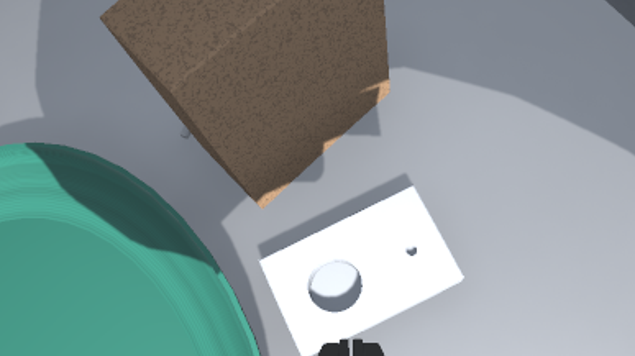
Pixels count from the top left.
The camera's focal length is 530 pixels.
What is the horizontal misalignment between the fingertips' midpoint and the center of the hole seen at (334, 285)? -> Roughly 3.5 centimeters
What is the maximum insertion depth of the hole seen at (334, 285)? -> Roughly 0.8 centimeters
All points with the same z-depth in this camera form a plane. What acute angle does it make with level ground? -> Roughly 24°
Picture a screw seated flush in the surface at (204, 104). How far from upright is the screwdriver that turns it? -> Roughly 90°
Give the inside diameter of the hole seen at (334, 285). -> Roughly 2.1 centimeters
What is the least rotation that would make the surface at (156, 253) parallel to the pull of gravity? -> Roughly 66°
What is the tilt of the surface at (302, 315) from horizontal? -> Roughly 0°
